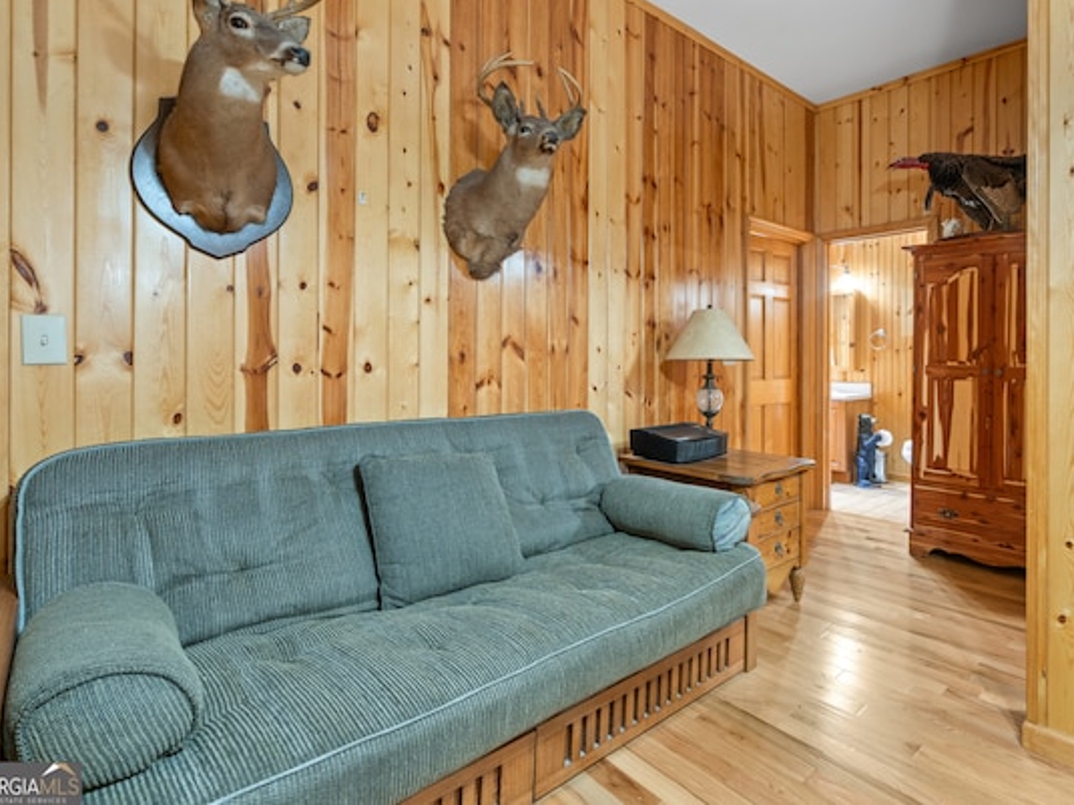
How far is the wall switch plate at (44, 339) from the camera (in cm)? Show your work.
Endpoints: (45, 313), (44, 365)
Actual size ≈ 13.5 cm
Size in pixels = √((45 - 44)² + (365 - 313)²) = 52 px
Focal length ≈ 600 px
Depth = focal length × actual size / size in pixels = 600 × 13.5 / 52 = 155.8 cm
